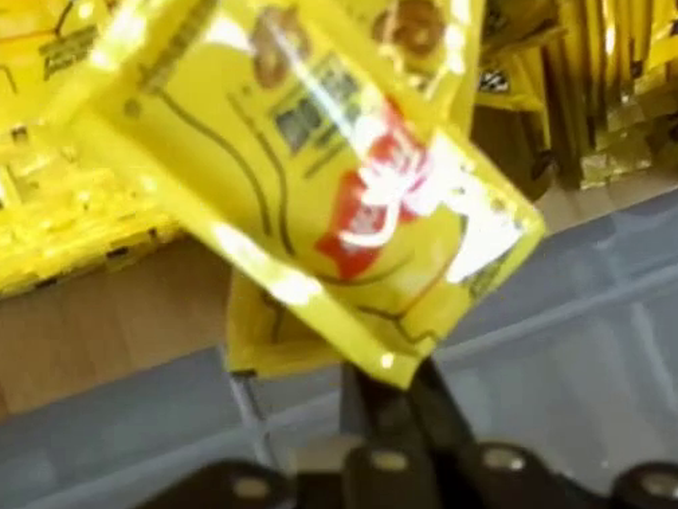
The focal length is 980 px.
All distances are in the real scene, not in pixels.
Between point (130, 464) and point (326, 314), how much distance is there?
0.879 ft

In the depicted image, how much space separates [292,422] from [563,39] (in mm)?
176

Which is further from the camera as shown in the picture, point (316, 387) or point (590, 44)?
point (316, 387)

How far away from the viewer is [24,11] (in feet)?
0.704

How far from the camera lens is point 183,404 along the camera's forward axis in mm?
391

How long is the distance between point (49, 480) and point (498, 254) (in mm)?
280

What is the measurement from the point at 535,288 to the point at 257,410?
132mm

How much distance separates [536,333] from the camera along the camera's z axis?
1.418 feet

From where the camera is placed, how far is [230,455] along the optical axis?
39.1cm

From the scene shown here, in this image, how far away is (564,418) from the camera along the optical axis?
425 mm

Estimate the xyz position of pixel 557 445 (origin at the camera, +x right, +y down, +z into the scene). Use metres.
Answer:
(0.089, 0.080, 0.421)

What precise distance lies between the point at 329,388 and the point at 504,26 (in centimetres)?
17.0

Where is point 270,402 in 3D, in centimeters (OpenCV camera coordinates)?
(-2.8, 6.0, 39.9)

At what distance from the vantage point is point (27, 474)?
1.221ft

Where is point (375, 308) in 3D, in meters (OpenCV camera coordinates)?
(0.005, 0.008, 0.140)

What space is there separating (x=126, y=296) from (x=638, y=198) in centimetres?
20.4

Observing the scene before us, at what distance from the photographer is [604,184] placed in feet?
1.301

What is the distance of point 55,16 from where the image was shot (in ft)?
0.711

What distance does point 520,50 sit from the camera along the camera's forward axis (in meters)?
0.332
